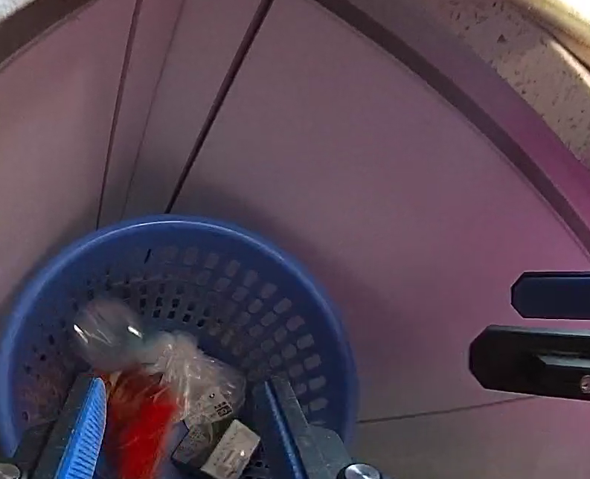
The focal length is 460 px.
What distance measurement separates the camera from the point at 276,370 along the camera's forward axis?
390mm

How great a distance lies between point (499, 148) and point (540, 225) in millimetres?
50

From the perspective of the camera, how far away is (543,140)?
0.183 metres

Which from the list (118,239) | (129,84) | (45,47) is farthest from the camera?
(118,239)

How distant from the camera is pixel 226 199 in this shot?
343mm

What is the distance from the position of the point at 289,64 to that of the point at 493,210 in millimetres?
130

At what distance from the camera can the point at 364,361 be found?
404 millimetres

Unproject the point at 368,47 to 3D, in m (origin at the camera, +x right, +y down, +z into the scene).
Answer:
(0.038, -0.088, 0.199)

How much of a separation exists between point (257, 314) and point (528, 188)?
247 millimetres

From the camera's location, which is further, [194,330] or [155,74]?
[194,330]

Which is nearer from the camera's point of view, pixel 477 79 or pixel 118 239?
pixel 477 79

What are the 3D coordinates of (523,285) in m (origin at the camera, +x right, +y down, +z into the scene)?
(0.092, 0.015, 0.165)

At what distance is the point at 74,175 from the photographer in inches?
10.05

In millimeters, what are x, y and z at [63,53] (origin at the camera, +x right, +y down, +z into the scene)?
(-91, -80, 162)

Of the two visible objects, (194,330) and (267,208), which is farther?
(194,330)

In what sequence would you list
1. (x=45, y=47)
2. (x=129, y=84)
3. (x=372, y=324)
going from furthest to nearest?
(x=372, y=324)
(x=129, y=84)
(x=45, y=47)

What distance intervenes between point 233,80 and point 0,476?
0.238 meters

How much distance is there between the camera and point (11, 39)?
12.6cm

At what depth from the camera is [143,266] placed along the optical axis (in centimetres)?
34.3

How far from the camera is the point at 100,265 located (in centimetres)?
30.8

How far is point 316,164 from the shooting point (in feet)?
0.910

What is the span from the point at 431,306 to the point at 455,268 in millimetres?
47

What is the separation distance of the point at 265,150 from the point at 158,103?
8.4 cm
